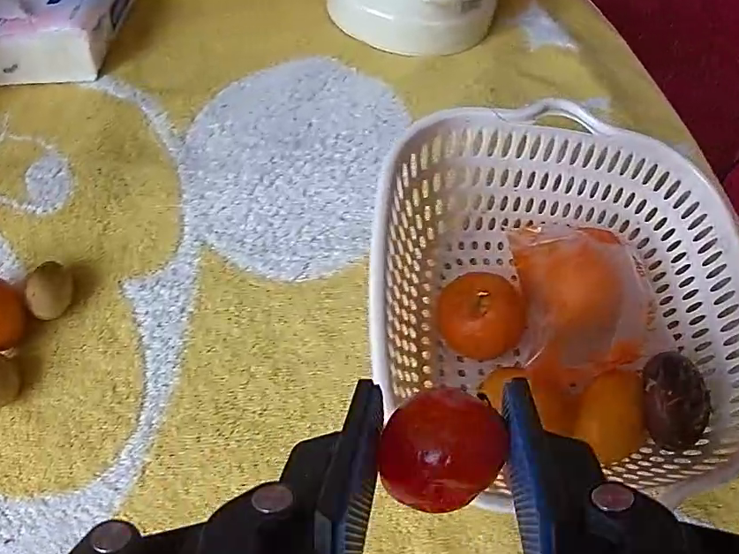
If a grasp were aimed at the exact centre of this view, on which side of the white basket at (x=730, y=238) would the gripper close, right or left? Left.
Ranked by vertical place in the image, with rank 1 nearest the top edge, which of the dark brown round fruit at (x=675, y=397) or the mandarin at (x=480, y=313) has the higher-numbered rank? The dark brown round fruit.
If the dark brown round fruit at (x=675, y=397) tows the mandarin at (x=480, y=313) behind it, which way is the pair heading in the image, right or left? Right.
Is the dark brown round fruit at (x=675, y=397) closer to the image's left edge than to its right edge? No.
Poking the white basket at (x=730, y=238) so it moves toward the image's vertical centre line: left or right side? Right.
